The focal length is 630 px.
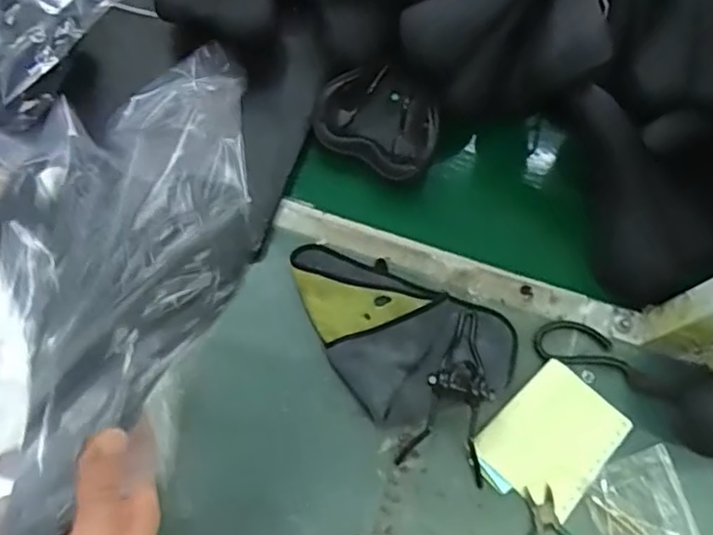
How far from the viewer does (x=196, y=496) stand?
26.76 inches

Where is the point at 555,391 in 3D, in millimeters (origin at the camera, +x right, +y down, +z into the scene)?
(220, 137, 719)

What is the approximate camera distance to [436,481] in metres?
0.685

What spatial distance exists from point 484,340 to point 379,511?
221 millimetres

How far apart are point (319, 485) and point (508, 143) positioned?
53.4 centimetres

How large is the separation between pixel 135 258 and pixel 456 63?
52.7cm

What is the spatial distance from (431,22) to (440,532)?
0.577 metres

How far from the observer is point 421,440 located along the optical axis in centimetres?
69.0

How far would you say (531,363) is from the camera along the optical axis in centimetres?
73.0

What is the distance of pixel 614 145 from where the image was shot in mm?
771

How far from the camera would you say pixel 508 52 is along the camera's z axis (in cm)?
77.8

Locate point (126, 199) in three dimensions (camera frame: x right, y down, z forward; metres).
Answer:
(-0.153, -0.045, 0.406)

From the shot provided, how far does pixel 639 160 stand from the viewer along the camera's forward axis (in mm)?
773

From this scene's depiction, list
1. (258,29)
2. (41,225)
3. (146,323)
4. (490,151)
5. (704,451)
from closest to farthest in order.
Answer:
(146,323) → (41,225) → (704,451) → (258,29) → (490,151)

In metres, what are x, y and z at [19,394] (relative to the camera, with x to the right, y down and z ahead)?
(-0.323, 0.121, 0.585)

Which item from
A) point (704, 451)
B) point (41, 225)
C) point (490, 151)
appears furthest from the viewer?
point (490, 151)

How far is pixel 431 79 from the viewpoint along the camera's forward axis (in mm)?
752

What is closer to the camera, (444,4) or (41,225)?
(41,225)

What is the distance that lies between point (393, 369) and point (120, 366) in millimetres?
390

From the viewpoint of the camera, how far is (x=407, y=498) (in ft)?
2.233

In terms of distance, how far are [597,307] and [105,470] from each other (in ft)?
1.990

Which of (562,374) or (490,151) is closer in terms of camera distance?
(562,374)
